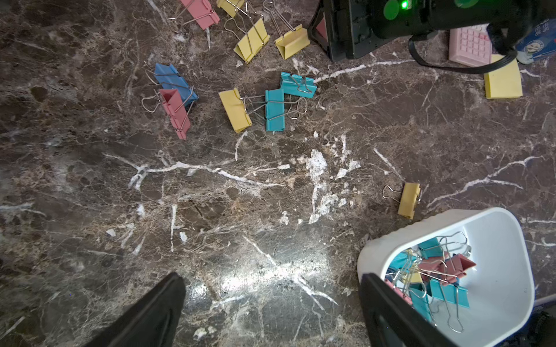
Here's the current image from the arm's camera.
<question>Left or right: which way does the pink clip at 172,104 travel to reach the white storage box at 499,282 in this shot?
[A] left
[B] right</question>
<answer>B</answer>
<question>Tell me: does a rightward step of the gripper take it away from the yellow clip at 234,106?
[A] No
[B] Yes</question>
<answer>B</answer>
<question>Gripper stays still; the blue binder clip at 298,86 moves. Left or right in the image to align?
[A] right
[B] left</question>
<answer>B</answer>
